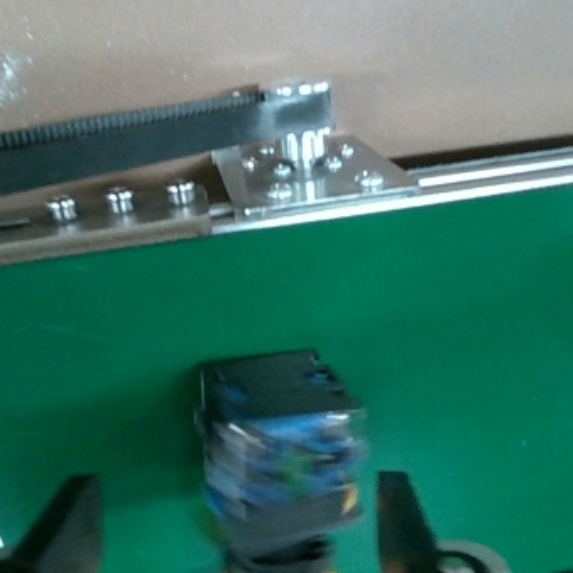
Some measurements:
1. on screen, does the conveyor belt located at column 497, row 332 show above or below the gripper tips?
Above.
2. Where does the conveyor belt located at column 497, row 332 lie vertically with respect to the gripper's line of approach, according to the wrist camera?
3.7 centimeters up.
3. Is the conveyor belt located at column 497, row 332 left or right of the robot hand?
Right.
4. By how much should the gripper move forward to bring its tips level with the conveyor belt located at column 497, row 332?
~2.8 centimeters.
